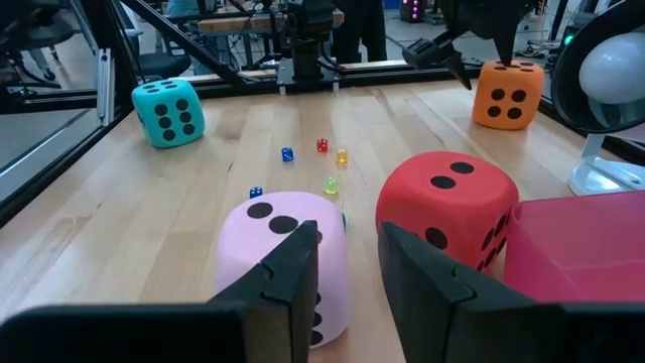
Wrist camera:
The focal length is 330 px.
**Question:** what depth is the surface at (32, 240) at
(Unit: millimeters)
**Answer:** The estimated depth of the surface at (32, 240) from the camera is 325 mm.

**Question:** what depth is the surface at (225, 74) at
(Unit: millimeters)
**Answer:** The estimated depth of the surface at (225, 74) from the camera is 647 mm.

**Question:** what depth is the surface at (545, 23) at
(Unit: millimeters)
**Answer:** The estimated depth of the surface at (545, 23) from the camera is 3677 mm.

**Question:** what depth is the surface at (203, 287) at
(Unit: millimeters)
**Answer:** The estimated depth of the surface at (203, 287) from the camera is 264 mm.

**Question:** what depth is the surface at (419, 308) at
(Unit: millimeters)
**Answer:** The estimated depth of the surface at (419, 308) from the camera is 75 mm.

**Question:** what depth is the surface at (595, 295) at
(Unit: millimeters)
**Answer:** The estimated depth of the surface at (595, 295) from the camera is 230 mm.

